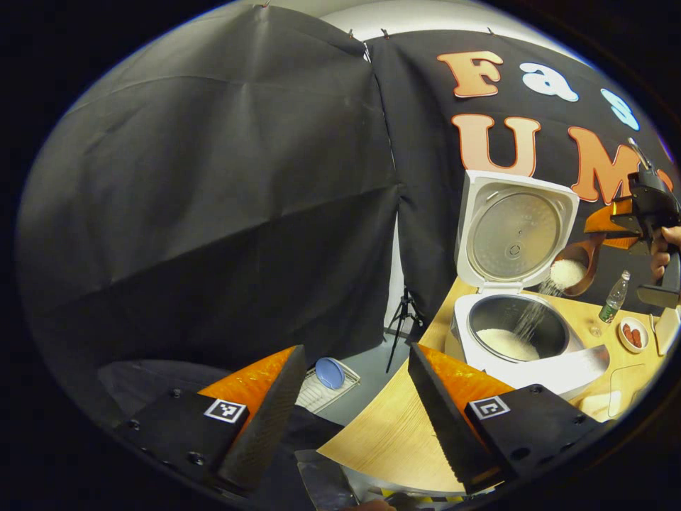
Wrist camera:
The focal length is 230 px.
Input: Please tell me the depth of the spot at pixel (377, 338) as seen from the camera. Report lengths in metres. Reply in plain English.
Output: The spot at pixel (377, 338) has a depth from the camera of 1.360 m.
Input: Who's closer to the camera, the spot at pixel (281, 226) or the spot at pixel (337, 420)? Reply in plain English.
Output: In the comparison between the spot at pixel (281, 226) and the spot at pixel (337, 420), the closer to the camera is the spot at pixel (281, 226).
Input: Tell me the distance from the viewpoint to the spot at pixel (356, 397). Report lengths in metres. Reply in plain English.
Output: From where the picture was taken, the spot at pixel (356, 397) is about 1.051 m away.
Input: Could you check which is nearer to the camera, the spot at pixel (361, 341) or the spot at pixel (255, 156)? Reply in plain English.
Output: Comparing the spot at pixel (361, 341) and the spot at pixel (255, 156), the smaller distance from the camera belongs to the spot at pixel (255, 156).
Input: How far away does the spot at pixel (356, 328) sit from the point where this was shot, in metres? Reply in plain English.
Output: The distance from the camera to the spot at pixel (356, 328) is 1.174 m.
Input: How far is the spot at pixel (356, 328) from the spot at pixel (337, 420), in metres? Reply in plain English.
Output: The straight-line distance between the spot at pixel (356, 328) and the spot at pixel (337, 420) is 0.615 m.
